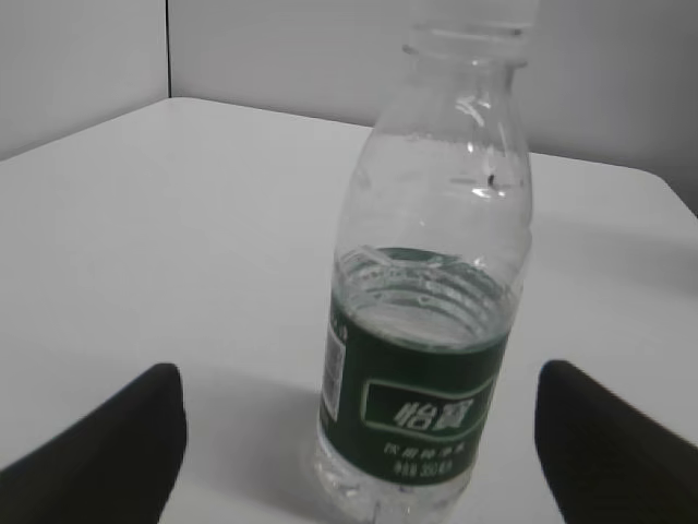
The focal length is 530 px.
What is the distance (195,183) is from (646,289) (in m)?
0.366

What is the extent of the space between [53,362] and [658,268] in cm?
43.4

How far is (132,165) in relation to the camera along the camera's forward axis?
46.6 centimetres

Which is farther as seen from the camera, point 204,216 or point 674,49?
point 674,49

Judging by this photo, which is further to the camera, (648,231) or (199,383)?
(648,231)

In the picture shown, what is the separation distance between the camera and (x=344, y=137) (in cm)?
63.3

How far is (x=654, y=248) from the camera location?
47.2 cm

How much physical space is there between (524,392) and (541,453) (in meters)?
0.173

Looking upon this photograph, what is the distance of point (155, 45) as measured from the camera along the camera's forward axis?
2.287ft

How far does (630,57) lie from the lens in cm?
60.0

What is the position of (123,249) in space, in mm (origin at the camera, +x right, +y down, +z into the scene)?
(-149, 2, 350)

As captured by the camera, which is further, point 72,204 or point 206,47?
point 206,47

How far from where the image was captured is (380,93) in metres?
0.685

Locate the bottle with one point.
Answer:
(431,317)

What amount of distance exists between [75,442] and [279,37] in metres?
0.666

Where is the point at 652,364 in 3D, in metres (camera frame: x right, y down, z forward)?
(0.179, 0.070, 0.321)

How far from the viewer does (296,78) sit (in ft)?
2.293

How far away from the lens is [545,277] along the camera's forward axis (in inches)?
15.13
